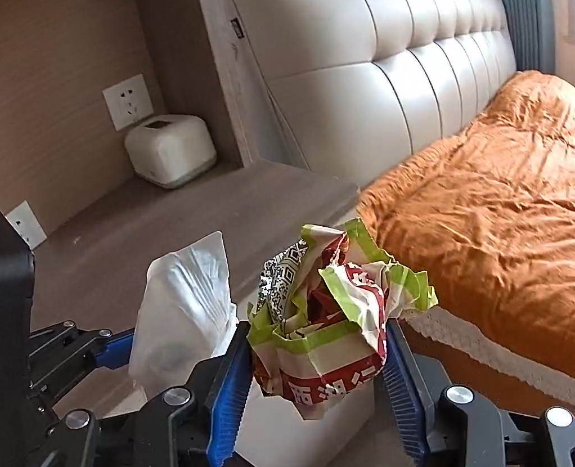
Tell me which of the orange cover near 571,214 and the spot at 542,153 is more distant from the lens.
spot at 542,153
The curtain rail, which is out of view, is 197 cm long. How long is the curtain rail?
The curtain rail is 197 cm long.
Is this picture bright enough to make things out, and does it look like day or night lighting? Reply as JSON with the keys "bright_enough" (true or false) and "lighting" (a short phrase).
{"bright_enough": true, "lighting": "soft, daylight-like"}
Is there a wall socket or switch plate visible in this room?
Yes, there is a white plate on the wall at the upper left.
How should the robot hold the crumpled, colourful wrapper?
Pinch it lightly so nothing spills.
